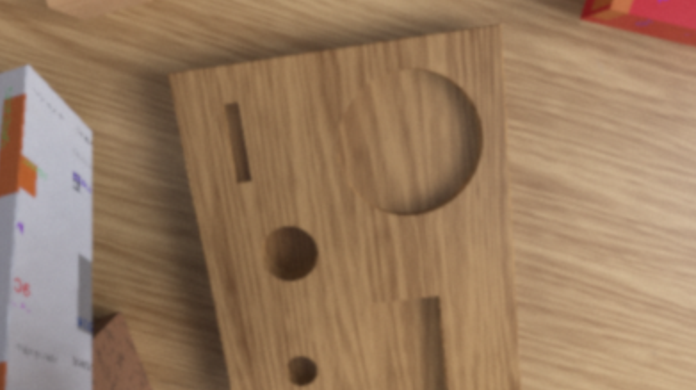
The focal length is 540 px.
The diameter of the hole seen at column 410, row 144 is 0.05 m.
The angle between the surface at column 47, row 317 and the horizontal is 90°.
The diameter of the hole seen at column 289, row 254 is 0.02 m.
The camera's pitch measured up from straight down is 9°.
